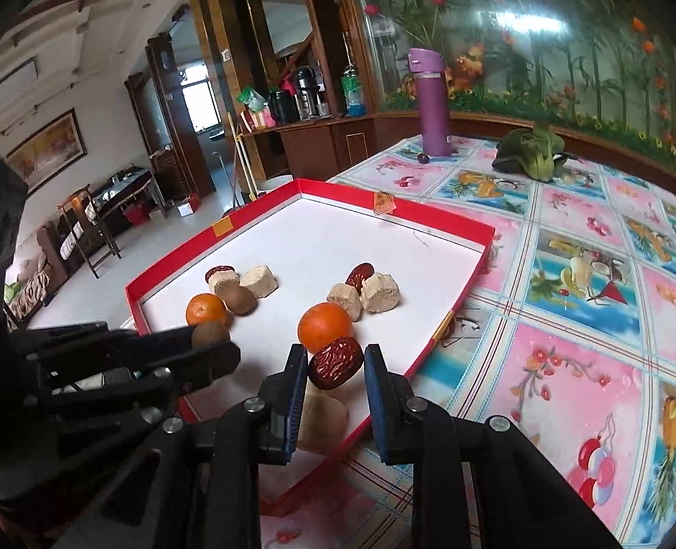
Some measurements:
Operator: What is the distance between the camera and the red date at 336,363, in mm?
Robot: 119 mm.
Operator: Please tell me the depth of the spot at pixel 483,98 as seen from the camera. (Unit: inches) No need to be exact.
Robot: 39 in.
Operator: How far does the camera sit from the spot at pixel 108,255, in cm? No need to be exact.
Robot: 252 cm.
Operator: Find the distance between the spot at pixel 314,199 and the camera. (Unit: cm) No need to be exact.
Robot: 36 cm.
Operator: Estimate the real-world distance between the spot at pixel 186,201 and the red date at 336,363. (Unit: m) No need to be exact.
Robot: 3.49 m.
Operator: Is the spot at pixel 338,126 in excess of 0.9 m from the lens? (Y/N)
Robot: Y.
